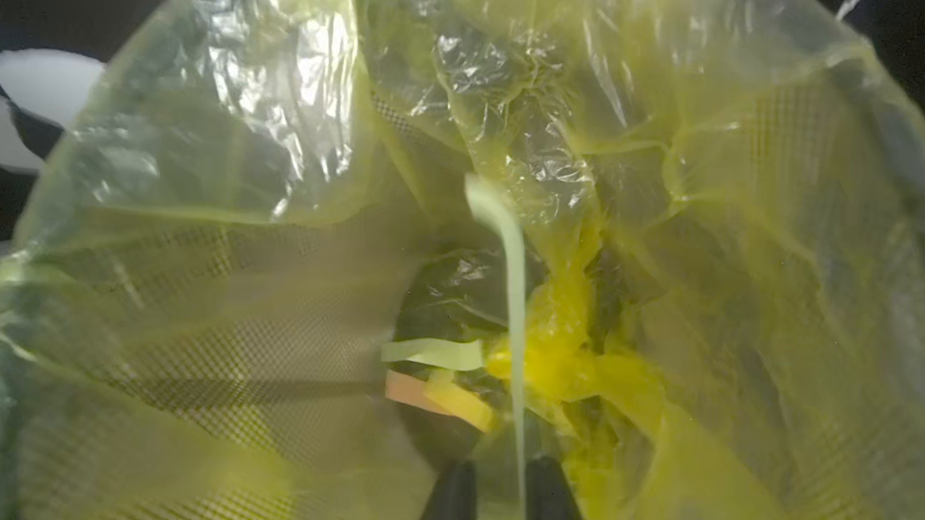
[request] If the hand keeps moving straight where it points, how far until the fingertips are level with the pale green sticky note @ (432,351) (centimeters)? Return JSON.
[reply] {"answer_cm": 19}
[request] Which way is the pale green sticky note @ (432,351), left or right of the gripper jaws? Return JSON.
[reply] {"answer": "left"}
